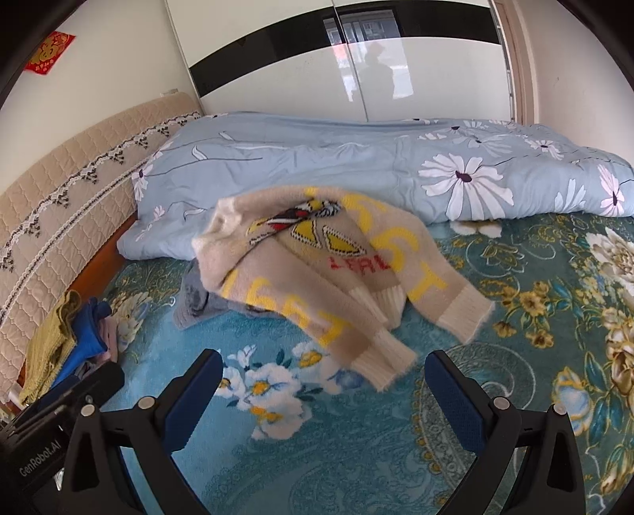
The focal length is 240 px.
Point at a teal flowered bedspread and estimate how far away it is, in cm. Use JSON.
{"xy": [301, 444], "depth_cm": 21.7}
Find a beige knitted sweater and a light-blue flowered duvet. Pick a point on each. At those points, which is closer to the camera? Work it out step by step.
Beige knitted sweater: pixel (317, 266), depth ≈ 29.1 cm
Light-blue flowered duvet: pixel (357, 170), depth ≈ 52.8 cm
Depths: 29.1 < 52.8
Answer: beige knitted sweater
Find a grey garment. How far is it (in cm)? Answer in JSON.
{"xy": [194, 301], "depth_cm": 39.8}
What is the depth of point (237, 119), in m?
0.790
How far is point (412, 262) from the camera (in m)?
0.290
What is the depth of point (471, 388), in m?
0.072
